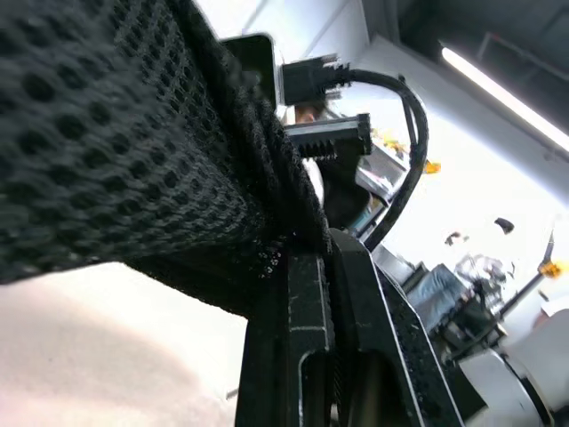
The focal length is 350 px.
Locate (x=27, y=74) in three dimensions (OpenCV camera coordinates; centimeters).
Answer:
(-3.5, -1.9, 4.7)

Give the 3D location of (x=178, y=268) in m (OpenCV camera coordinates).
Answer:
(-0.026, 0.013, 0.086)

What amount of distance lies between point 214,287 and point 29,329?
0.242 m

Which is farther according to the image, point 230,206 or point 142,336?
point 142,336

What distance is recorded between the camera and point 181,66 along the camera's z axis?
64 millimetres

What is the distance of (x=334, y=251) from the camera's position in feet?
0.253

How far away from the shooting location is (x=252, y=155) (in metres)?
0.070

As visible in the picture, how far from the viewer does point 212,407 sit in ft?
0.985

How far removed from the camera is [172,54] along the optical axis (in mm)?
63

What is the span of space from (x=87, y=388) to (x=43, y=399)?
2.8cm

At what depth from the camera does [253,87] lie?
0.226 feet

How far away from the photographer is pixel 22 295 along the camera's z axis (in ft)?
0.882

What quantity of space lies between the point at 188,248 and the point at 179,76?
34 millimetres

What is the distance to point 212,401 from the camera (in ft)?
1.003

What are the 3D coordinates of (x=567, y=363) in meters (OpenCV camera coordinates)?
(0.193, 0.102, 0.235)

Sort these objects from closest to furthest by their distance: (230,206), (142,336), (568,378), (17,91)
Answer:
(17,91)
(230,206)
(568,378)
(142,336)

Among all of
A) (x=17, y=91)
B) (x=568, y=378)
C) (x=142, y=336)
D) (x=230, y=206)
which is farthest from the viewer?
(x=142, y=336)

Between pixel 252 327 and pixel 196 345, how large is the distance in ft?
1.062

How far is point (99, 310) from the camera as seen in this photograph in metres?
0.306

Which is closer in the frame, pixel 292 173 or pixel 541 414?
pixel 292 173

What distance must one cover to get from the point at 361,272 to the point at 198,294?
45mm

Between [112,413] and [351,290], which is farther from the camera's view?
[112,413]
